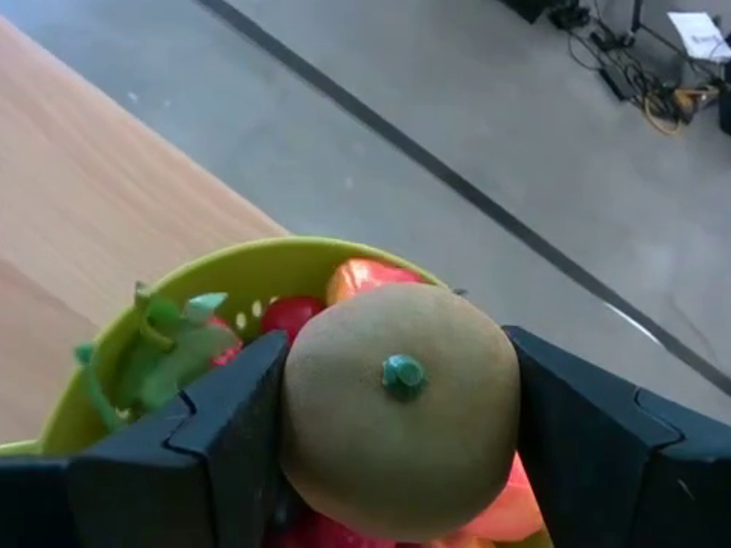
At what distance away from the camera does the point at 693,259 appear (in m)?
2.053

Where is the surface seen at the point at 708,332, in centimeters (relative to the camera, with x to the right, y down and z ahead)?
(131.6, 22.4, 191.1)

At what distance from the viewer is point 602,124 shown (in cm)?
219.4

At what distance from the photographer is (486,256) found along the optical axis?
1.645 m

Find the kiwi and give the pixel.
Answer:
[399,410]

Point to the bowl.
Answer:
(133,411)

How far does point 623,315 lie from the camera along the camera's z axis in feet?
5.801

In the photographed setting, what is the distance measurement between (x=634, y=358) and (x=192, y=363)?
1.874 metres

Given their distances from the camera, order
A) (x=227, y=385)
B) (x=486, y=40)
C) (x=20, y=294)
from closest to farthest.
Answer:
1. (x=227, y=385)
2. (x=20, y=294)
3. (x=486, y=40)

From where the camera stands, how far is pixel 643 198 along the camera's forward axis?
208.7 centimetres

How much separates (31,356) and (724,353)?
7.505 feet

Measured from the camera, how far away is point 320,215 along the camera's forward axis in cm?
147.4

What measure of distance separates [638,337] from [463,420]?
76.25 inches

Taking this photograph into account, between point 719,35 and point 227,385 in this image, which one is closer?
point 227,385

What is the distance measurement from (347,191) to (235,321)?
4.630 ft

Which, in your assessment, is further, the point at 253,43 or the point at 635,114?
the point at 635,114

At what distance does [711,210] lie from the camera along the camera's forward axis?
223.9 centimetres

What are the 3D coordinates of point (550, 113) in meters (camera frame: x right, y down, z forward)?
(0.777, -0.676, 2.089)

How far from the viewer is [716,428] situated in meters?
0.063
